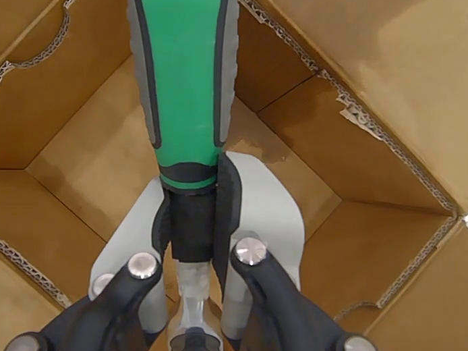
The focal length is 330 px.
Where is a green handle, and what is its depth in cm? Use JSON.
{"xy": [181, 4], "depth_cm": 8.1}
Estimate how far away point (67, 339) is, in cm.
6.9
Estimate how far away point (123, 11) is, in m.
0.266
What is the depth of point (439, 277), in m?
0.216
